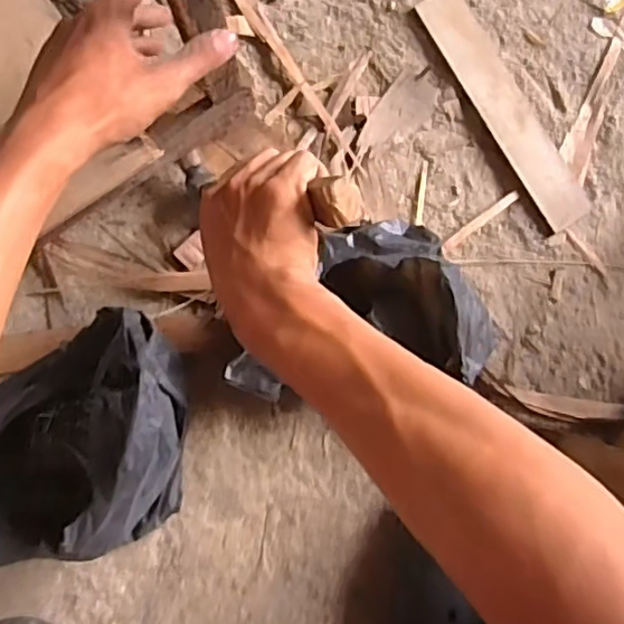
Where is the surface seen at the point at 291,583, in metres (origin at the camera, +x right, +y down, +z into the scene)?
(-0.015, 0.223, 0.605)

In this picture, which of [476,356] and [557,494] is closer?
[557,494]

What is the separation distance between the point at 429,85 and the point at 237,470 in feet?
1.311

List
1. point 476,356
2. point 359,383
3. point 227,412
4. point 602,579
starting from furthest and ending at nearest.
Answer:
point 227,412
point 476,356
point 359,383
point 602,579

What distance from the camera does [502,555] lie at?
0.881ft

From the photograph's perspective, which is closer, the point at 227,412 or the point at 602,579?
the point at 602,579

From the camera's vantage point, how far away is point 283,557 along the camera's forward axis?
1.984 ft

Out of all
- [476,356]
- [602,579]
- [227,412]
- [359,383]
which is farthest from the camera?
[227,412]

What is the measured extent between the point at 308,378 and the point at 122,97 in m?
0.186

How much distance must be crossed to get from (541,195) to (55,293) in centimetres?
46.1

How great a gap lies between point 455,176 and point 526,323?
15.9cm

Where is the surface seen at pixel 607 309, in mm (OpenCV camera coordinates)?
(293, -6, 645)

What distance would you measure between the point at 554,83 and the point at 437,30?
13.5 centimetres

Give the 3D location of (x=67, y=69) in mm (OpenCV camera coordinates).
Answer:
(-134, -135, 363)

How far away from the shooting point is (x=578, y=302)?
642 mm

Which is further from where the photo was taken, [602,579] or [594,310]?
[594,310]

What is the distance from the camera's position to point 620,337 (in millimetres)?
645

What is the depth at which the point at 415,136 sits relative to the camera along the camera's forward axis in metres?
0.639

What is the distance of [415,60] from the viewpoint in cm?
62.9

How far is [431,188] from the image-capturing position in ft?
2.106

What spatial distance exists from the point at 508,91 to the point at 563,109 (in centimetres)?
6.7

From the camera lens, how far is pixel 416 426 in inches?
12.14

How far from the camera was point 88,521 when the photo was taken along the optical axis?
49.5cm
